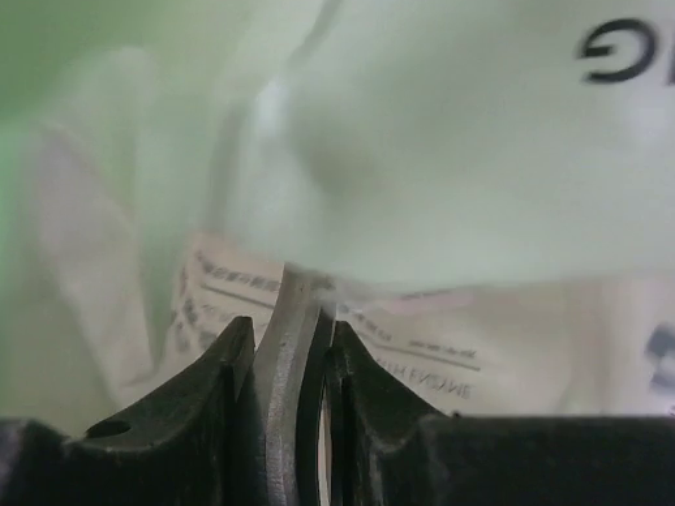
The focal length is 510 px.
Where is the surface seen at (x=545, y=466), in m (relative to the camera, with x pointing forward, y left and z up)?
(0.033, -0.013, -0.014)

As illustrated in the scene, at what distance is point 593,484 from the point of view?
0.106 ft

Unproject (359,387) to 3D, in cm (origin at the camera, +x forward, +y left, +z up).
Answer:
(9.2, -0.4, -2.4)

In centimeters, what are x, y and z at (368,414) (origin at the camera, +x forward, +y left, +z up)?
(8.0, -0.5, -2.5)

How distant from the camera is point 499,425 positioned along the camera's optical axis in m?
0.035

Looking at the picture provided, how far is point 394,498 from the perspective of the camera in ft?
0.161

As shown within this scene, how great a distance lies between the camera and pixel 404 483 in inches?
1.80

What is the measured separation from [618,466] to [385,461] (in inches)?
0.73

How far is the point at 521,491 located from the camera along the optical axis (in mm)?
32

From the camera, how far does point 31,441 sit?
0.034 meters

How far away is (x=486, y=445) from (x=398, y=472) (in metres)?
0.014

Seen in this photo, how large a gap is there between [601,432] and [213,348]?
0.093m

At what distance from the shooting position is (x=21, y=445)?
1.30 inches

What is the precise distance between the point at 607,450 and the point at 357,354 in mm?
81

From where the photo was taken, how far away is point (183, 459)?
63mm

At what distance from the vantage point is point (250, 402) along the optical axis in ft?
0.343
